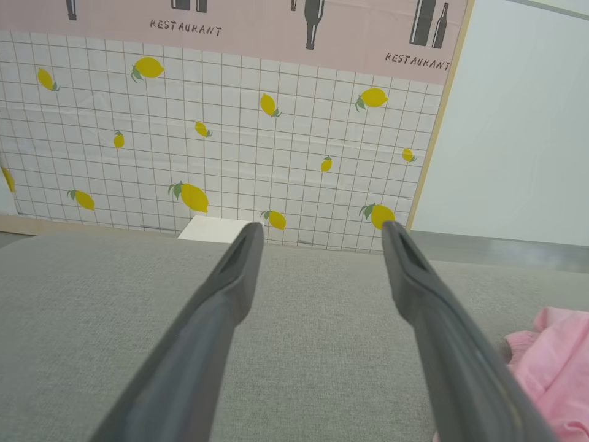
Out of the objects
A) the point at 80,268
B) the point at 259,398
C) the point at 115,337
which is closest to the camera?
the point at 259,398

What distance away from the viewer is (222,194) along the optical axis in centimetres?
91.8

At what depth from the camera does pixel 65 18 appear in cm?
70.7

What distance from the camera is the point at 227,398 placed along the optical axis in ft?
0.761

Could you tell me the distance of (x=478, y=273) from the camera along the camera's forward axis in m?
0.428

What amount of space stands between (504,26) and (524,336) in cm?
90.4

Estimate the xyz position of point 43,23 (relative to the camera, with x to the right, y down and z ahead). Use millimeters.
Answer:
(-620, -489, 713)

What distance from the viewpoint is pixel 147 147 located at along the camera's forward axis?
2.813 ft

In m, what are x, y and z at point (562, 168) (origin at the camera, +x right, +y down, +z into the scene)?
(0.940, -0.183, 0.963)

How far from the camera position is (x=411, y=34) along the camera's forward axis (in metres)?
0.705

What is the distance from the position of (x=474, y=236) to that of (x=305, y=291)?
40.07 inches

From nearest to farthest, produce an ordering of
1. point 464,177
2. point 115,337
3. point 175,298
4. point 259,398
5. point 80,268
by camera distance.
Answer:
point 259,398 < point 115,337 < point 175,298 < point 80,268 < point 464,177

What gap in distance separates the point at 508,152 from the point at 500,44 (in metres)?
0.343

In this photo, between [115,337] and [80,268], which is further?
[80,268]

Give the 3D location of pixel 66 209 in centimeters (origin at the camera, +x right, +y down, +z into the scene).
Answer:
(-72.8, -3.7, 96.9)

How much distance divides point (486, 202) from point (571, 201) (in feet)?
1.088

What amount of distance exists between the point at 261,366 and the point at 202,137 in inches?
28.37

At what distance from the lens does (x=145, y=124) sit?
827 millimetres

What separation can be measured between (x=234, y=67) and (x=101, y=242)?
0.547 metres

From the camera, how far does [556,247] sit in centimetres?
114.0

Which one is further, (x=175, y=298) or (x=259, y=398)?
(x=175, y=298)

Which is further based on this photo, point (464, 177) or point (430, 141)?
point (464, 177)

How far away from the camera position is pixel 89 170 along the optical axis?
0.901 meters
